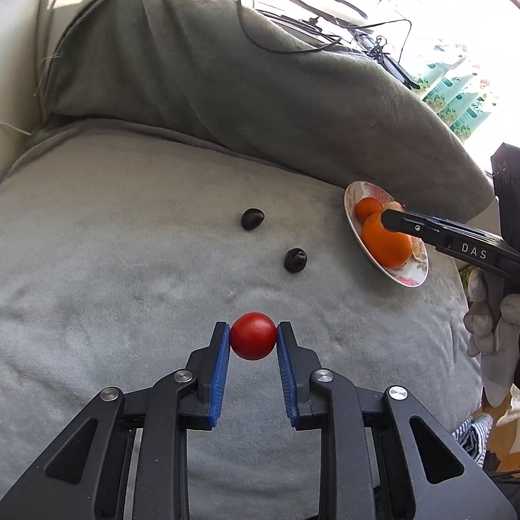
the red cherry tomato_width: 2.3cm.
